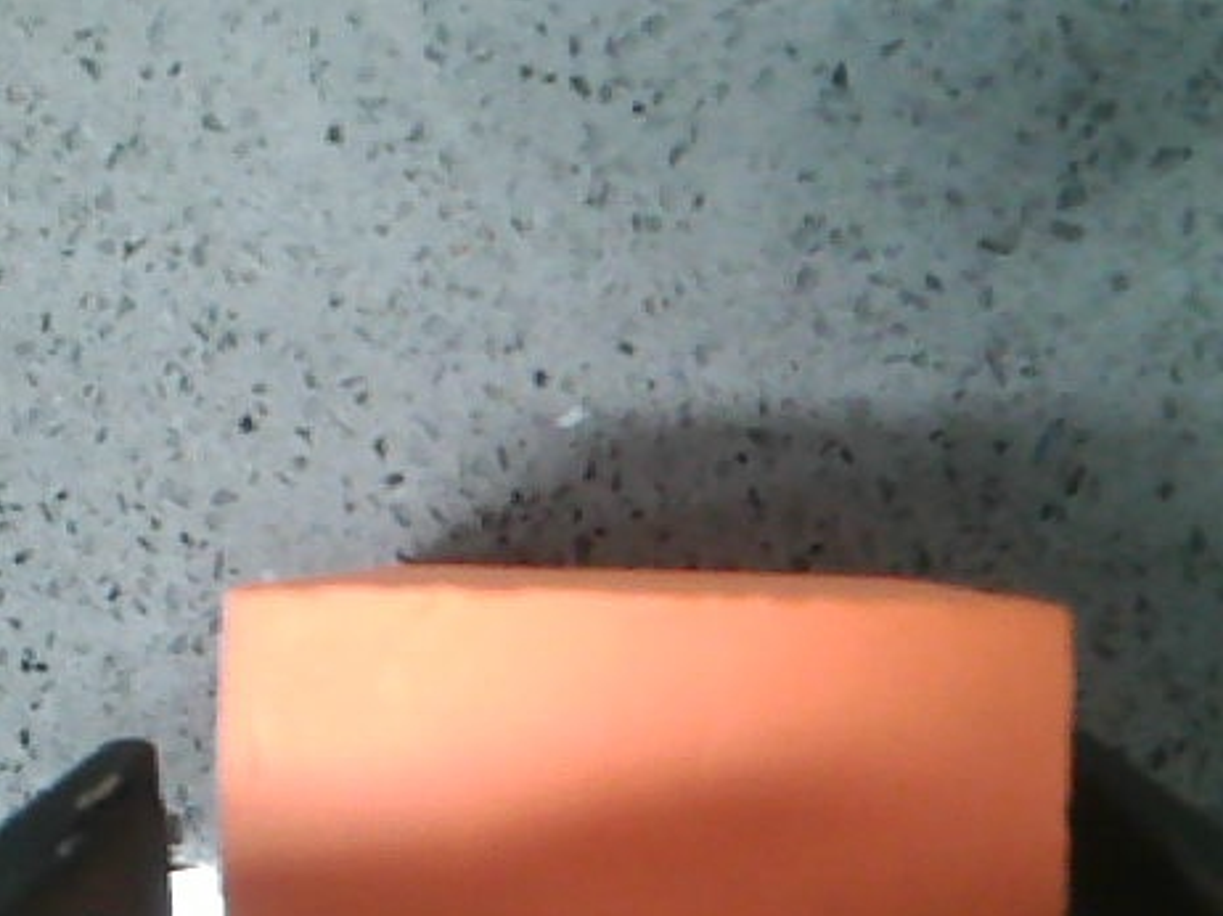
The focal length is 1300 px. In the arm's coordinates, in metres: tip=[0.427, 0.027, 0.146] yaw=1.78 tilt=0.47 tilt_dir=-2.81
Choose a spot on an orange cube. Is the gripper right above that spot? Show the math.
Orange cube: pixel (644, 845)
Going straight down, the gripper lands at: (615, 830)
Error right in the image ≈ 0.004 m
Error up in the image ≈ 0.002 m
Image right, in the arm's axes = (cos(yaw), sin(yaw)) = (cos(1.78), sin(1.78)) = (-0.208, 0.978)
Image up, in the arm's axes = (-sin(yaw), cos(yaw)) = (-0.978, -0.208)
Move = error right × image right + error up × image up = 0.004 × (-0.208, 0.978) + 0.002 × (-0.978, -0.208) = (-0.003, 0.003) m
Goal = tip + move = (0.427, 0.027) + (-0.003, 0.003) = (0.424, 0.030) m
Length of the move = √((-0.003)² + 0.003²) = 0.004 m
Lined up (within 0.02 m)? 0.004 < 0.02, so yes
